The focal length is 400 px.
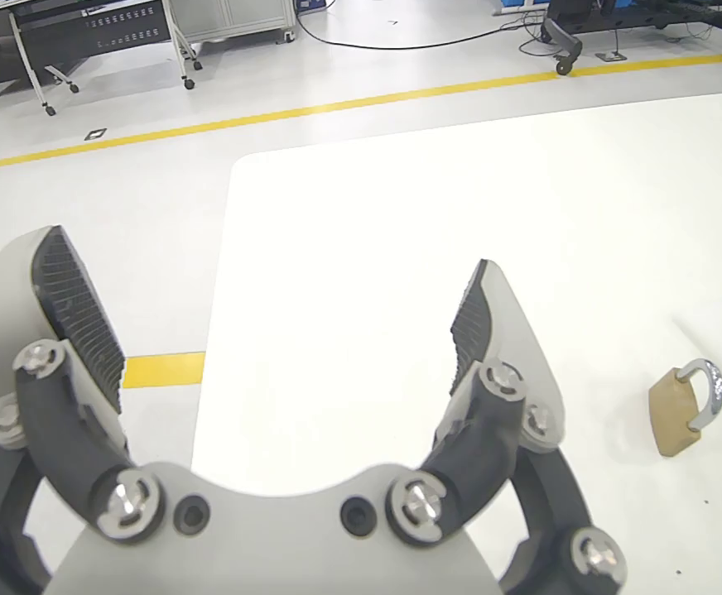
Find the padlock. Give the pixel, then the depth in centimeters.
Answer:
(683, 406), 27.3 centimeters

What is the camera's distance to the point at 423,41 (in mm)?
2478

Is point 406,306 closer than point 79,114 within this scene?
Yes

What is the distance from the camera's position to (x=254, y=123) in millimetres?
1886

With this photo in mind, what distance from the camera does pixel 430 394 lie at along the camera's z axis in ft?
1.008

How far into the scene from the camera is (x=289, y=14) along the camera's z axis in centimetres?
256.1

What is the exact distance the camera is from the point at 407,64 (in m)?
2.229

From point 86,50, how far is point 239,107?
1.269m

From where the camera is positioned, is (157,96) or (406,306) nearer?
(406,306)

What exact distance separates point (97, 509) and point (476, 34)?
305.6cm

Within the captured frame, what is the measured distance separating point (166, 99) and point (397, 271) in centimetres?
246.6

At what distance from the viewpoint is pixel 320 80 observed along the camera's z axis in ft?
7.135

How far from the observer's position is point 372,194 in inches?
17.17

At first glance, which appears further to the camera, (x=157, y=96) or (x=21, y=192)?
(x=157, y=96)

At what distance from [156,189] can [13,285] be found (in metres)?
1.746

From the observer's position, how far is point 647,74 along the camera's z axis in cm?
197.0

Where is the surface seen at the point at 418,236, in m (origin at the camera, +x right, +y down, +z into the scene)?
(0.055, -0.060, 0.397)

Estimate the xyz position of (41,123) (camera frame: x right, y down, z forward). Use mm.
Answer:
(-2044, -1103, 2076)
